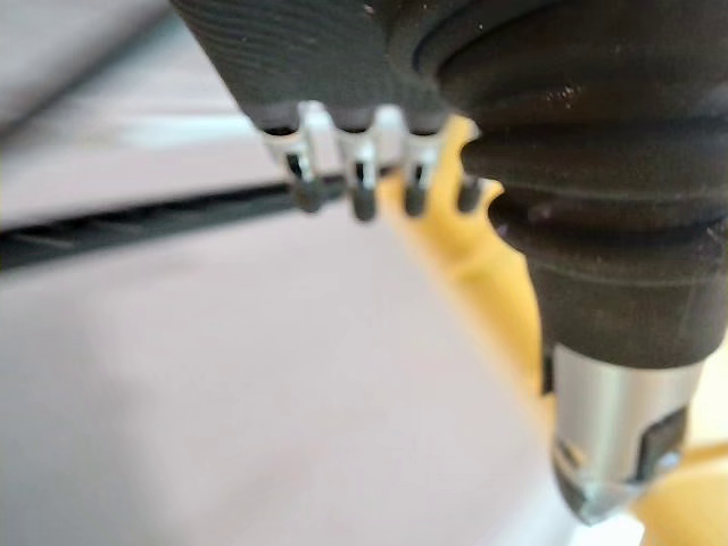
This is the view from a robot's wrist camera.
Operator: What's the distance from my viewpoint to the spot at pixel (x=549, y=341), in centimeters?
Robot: Around 8.5 centimeters.
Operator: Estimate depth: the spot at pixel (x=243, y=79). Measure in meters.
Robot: Around 0.084 meters.
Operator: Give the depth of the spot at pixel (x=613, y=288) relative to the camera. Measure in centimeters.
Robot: Around 6.3 centimeters.
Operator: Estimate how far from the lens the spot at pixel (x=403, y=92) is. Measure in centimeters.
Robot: Around 8.8 centimeters.
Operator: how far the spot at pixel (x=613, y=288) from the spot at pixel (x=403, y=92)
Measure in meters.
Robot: Around 0.067 meters.
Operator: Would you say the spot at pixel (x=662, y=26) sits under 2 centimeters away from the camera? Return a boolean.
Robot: False
